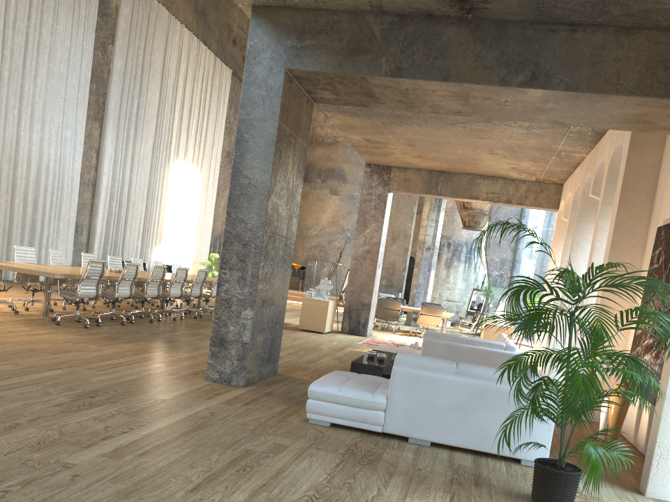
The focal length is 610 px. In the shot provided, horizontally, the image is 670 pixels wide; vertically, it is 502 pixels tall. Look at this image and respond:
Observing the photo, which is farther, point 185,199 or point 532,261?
point 532,261

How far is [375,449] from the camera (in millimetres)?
4631

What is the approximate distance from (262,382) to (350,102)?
3.33m

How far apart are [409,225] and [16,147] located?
38.3ft

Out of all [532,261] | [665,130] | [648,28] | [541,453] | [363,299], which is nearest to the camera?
[541,453]

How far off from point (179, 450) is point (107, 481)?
0.75 m

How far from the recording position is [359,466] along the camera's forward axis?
415 cm

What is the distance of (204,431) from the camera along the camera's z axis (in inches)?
177

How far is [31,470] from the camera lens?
327cm

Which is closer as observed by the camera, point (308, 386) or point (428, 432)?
point (428, 432)

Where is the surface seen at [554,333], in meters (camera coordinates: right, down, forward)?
(4.04, 1.52, 11.15)

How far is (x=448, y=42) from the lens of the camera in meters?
6.10

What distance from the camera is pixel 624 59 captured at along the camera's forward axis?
574 centimetres

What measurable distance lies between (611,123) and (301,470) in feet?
16.2

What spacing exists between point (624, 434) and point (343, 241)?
2178 centimetres

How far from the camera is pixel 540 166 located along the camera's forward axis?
38.7ft

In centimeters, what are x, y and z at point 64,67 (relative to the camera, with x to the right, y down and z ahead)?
(-664, -444, 1588)

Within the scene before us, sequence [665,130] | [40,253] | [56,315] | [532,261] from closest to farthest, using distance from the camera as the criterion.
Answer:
1. [665,130]
2. [56,315]
3. [40,253]
4. [532,261]

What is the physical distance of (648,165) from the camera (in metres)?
7.25

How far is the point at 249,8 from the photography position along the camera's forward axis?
6.64 m

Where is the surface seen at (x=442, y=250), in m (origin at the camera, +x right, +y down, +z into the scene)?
(4.69, 0.00, 26.84)

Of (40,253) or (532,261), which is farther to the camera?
(532,261)

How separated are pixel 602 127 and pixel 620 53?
1147 millimetres
